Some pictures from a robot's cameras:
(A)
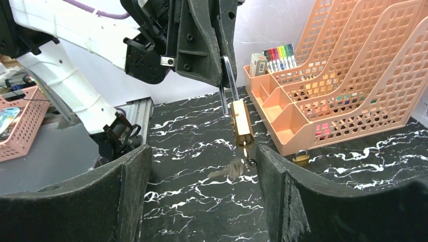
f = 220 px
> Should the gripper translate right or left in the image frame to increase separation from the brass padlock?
Left.
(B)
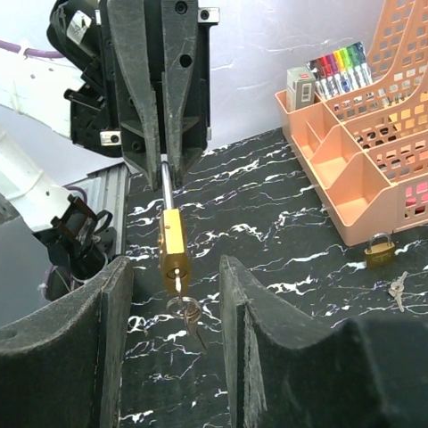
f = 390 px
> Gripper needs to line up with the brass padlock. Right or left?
Right.
